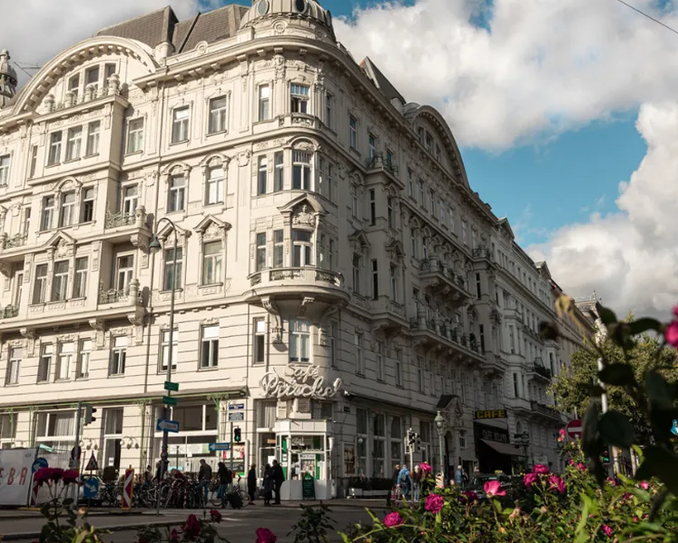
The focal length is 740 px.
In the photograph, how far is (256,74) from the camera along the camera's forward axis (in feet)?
112

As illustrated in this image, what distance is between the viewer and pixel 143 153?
119 feet

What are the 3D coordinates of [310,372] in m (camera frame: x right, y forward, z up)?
(-1.15, 30.27, -4.11)

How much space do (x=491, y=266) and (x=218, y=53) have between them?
26.9 meters

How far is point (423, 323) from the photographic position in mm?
38756

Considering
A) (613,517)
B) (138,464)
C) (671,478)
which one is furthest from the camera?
(138,464)

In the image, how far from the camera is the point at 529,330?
64.1 metres

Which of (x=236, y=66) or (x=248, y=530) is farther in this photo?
(x=236, y=66)

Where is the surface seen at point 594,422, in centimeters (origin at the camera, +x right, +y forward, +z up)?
(54, 161, -32)

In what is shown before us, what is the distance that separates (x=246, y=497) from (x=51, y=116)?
2295cm

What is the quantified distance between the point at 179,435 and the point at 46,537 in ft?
96.6

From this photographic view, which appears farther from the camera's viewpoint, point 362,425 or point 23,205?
point 23,205

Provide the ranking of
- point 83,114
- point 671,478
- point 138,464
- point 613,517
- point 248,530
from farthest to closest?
point 83,114 → point 138,464 → point 248,530 → point 613,517 → point 671,478

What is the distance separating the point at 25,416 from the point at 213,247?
12636 millimetres

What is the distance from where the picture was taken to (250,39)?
112ft

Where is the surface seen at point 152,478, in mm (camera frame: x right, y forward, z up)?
(-7404, 29296, -8170)

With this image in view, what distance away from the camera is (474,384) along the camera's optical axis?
160ft

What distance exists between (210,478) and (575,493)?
70.9ft

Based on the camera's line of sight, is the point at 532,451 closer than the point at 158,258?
No

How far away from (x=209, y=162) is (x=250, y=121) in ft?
9.04

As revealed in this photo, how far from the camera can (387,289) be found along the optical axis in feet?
118

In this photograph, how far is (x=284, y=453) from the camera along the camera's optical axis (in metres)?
30.0

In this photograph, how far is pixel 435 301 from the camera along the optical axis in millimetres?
43315
